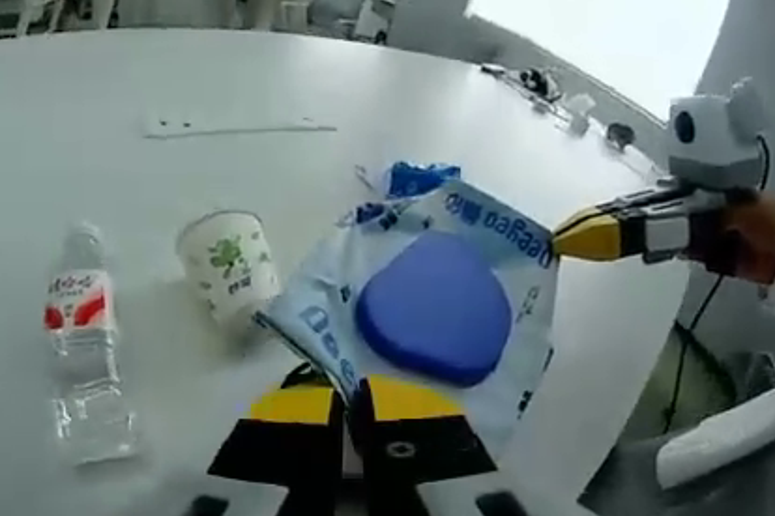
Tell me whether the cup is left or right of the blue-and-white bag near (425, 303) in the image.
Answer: Left
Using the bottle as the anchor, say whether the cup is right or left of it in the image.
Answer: Right
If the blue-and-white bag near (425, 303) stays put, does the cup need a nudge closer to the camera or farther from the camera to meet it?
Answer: Closer
